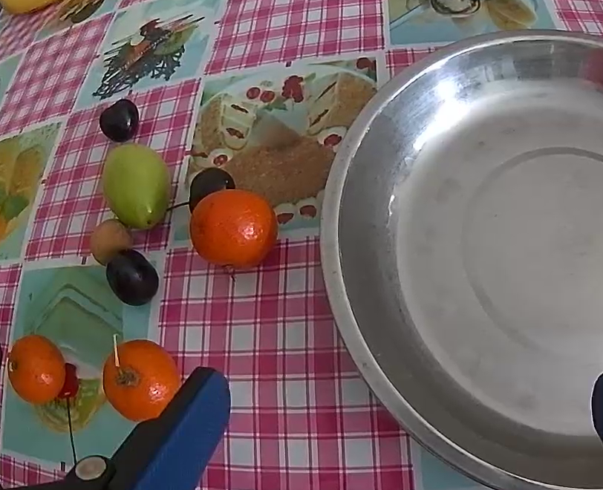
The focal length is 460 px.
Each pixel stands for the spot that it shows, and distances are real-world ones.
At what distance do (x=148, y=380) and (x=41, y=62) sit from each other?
36.2cm

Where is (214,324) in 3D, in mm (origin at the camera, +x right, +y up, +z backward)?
(-43, -38, -216)

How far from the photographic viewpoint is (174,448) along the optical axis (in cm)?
8.4

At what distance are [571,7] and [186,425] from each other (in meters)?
0.336

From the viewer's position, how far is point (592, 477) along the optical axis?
0.123 m

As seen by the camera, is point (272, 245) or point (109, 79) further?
point (109, 79)

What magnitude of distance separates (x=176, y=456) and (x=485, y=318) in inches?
5.75

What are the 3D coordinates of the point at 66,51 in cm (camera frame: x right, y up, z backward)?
(-23.5, 17.7, -36.6)

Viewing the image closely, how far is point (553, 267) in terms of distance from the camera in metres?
0.184

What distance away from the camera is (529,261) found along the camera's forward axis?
188mm

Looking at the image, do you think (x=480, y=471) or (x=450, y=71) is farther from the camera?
(x=450, y=71)

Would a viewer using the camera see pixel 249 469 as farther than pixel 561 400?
Yes

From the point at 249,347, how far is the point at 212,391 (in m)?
0.102

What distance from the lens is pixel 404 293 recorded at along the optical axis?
0.196m

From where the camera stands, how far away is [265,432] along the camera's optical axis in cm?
18.8

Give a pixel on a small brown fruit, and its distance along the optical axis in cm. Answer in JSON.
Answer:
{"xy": [112, 240], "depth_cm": 23.0}

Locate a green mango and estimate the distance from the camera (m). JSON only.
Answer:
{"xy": [136, 196], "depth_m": 0.224}

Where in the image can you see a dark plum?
[210, 186]

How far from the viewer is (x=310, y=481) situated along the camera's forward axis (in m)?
0.174

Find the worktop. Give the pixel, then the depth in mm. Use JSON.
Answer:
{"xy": [299, 448], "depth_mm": 182}

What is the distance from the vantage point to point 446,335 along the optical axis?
18.5 centimetres

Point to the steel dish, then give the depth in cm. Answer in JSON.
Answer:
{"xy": [558, 255], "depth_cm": 18.5}
